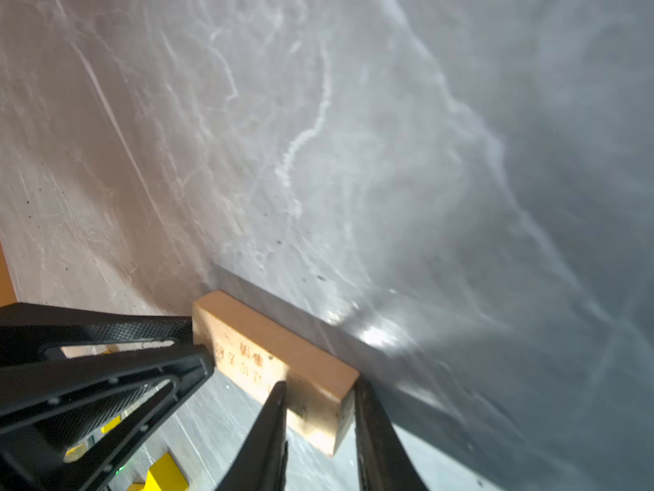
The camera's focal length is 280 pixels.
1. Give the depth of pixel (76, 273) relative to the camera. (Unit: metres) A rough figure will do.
Approx. 0.24 m
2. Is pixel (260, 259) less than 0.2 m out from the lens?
Yes
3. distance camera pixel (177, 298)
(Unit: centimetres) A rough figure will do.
Approx. 15 cm
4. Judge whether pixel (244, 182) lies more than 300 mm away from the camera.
No
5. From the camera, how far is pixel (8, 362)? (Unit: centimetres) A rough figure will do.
Approx. 11 cm
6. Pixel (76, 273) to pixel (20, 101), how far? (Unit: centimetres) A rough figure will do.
Approx. 14 cm
